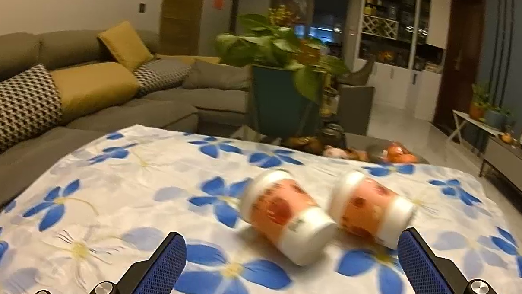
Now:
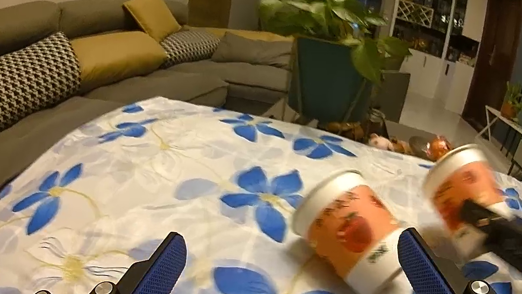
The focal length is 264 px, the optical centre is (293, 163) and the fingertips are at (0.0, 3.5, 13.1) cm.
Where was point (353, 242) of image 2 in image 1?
[279, 218]
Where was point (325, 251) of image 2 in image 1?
[263, 229]
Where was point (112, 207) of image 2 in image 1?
[107, 208]
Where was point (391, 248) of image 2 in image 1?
[306, 220]
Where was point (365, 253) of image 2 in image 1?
[286, 224]
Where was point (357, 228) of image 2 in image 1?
[281, 208]
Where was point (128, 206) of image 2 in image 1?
[119, 206]
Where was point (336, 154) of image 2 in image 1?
[285, 164]
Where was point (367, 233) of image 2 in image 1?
[288, 210]
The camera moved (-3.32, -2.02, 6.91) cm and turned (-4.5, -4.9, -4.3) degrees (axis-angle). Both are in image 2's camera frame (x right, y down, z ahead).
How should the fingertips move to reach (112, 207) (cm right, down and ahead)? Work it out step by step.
Same point in image 1: (107, 208)
Lens distortion: large, but it has little effect on this depth
Corrected for the turn = (107, 208) rotated by (4.5, 4.9, 4.3) degrees = (138, 173)
Parallax in y = 173 - 207 = -34 px
Pixels from centre = 173 - 163 = 10 px
Depth = (focal length × move down - pixels from centre × move ahead) / parallax = (264 × (-2.02) - 10 × 6.91) / (-34) = (-533.28 - 69.1) / (-34) = -602.38 / (-34) = 17.7 cm
Right of the camera ≈ -14.8 cm
Down from the camera ≈ 3.7 cm
Offset = (right, down, depth) - fingertips = (-14.8, 3.7, 17.7) - (0.0, 3.5, 13.1) = (-14.8, 0.2, 4.6) cm
Between the fingers? no
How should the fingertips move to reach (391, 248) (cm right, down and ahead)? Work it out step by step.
Same point in image 1: (306, 220)
Lens distortion: too large to triangulate
Estimated depth ≈ 14.6 cm
Right of the camera ≈ 6.0 cm
Down from the camera ≈ 5.2 cm
Offset = (right, down, depth) - fingertips = (6.0, 5.2, 14.6) - (0.0, 3.5, 13.1) = (6.0, 1.7, 1.5) cm
Between the fingers? no
